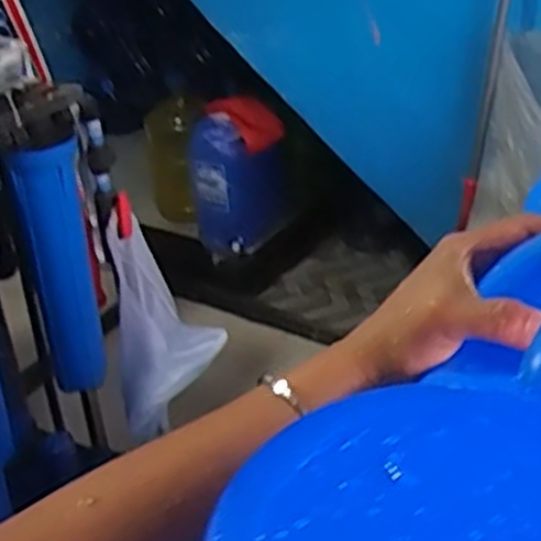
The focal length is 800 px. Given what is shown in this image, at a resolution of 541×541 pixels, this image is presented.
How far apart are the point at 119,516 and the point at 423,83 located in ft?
6.966

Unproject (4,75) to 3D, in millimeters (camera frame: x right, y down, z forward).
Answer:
(-434, -322, 1331)

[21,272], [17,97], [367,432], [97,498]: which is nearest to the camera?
[367,432]

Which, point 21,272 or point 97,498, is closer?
point 97,498

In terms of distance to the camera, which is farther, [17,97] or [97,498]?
[17,97]

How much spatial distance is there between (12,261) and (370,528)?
1735 millimetres

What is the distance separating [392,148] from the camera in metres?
2.490

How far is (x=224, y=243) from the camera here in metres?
2.655

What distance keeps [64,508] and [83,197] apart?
1.202 meters

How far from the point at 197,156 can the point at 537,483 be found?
2.408 meters

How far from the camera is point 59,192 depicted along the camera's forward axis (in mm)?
1500

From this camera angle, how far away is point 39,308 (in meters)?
1.870

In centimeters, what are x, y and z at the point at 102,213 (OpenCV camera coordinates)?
(-32.9, -11.6, 162.2)

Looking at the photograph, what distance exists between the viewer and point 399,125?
7.963ft

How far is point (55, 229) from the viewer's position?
1588 millimetres

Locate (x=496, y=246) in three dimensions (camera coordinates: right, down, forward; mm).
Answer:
(115, -12, 403)

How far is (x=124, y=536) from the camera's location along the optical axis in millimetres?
343

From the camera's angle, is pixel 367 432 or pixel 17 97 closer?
pixel 367 432

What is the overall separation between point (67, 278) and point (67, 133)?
1.203 feet

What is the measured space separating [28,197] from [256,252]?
4.214 ft

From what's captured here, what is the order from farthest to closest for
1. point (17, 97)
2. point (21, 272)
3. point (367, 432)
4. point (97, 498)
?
point (21, 272)
point (17, 97)
point (97, 498)
point (367, 432)

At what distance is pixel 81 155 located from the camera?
1577 millimetres

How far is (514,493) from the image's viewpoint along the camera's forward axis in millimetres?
203
